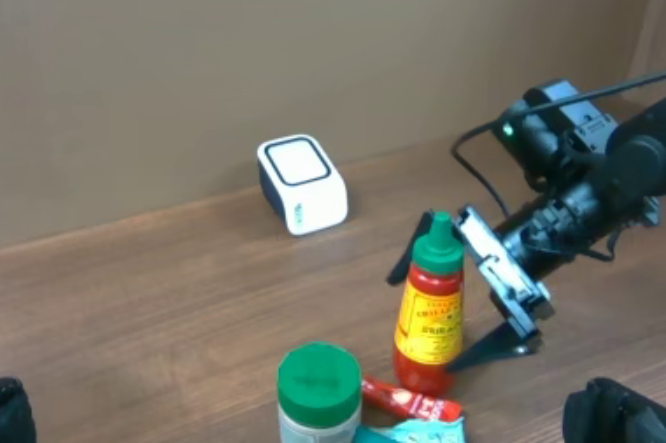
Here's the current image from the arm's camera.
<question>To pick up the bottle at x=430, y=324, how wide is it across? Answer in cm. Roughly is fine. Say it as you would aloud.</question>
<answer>Five centimetres.</answer>
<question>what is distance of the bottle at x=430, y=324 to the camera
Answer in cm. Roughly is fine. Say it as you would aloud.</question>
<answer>Forty-eight centimetres.</answer>
